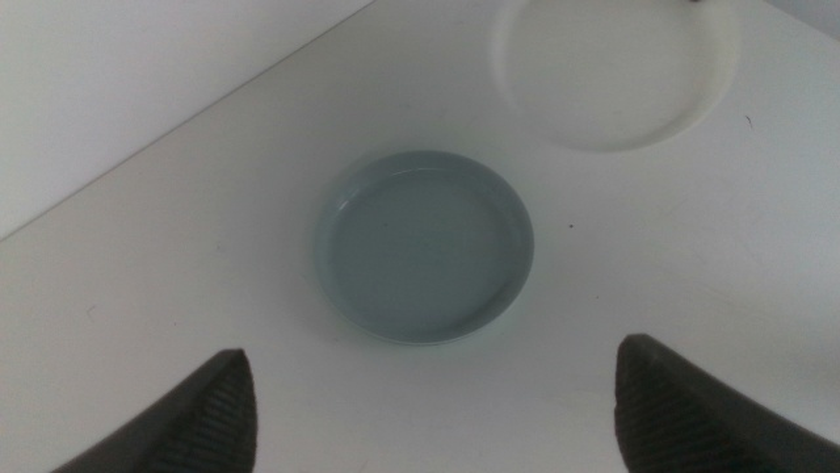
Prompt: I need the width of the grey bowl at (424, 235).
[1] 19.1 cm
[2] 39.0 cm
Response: [1] 19.1 cm

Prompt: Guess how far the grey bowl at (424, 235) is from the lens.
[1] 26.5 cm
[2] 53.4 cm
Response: [2] 53.4 cm

